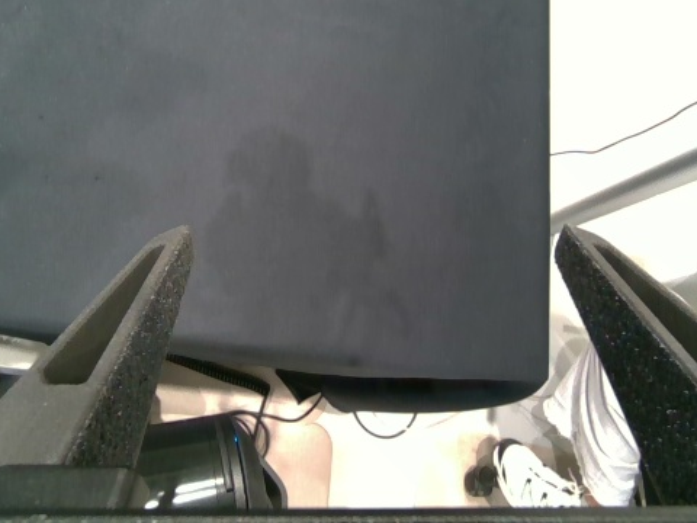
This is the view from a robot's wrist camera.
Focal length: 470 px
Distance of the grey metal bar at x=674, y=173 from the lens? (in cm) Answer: 77.1 centimeters
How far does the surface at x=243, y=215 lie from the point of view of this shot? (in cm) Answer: 35.4 centimeters
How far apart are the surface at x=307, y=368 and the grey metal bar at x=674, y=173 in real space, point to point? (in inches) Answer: 28.5 inches
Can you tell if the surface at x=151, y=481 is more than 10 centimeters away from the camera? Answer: yes
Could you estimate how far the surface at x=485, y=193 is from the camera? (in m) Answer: 0.411 meters
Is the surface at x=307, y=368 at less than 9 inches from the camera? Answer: no
